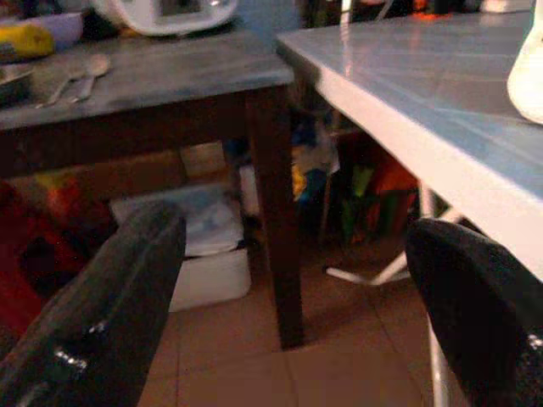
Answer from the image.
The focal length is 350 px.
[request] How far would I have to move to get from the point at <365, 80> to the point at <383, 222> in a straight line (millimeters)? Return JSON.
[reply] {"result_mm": 744}
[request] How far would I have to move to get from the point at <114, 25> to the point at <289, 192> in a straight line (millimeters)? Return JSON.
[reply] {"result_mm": 694}
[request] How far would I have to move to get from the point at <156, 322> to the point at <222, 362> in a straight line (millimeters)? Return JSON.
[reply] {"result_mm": 896}
